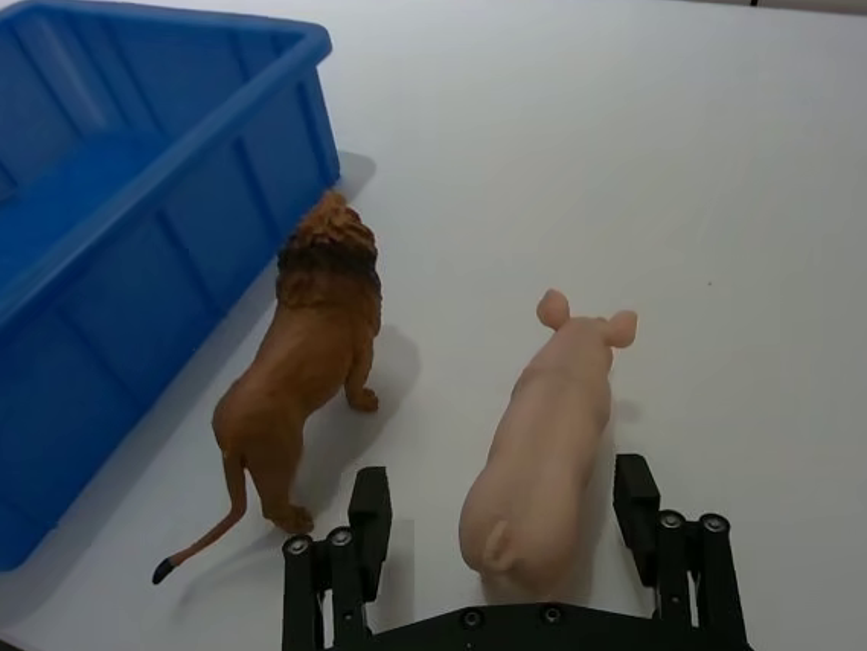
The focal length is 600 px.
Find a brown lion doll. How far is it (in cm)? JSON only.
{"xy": [313, 357], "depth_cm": 17.4}
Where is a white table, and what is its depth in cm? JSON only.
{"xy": [794, 189], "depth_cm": 28.9}
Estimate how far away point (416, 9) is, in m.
0.449
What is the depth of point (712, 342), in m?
0.232
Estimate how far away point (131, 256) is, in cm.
19.5
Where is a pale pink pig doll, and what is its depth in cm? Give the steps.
Position in the image: (556, 418)
Opposite edges: (496, 433), (595, 461)
Apparent span = sqrt((595 - 496)^2 + (461 - 433)^2) = 103 px
True span ≈ 2.8 cm
Depth = focal length * true span / apparent span = 600 * 2.8 / 103 = 16.3 cm
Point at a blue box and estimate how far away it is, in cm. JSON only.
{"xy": [136, 218], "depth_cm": 19.0}
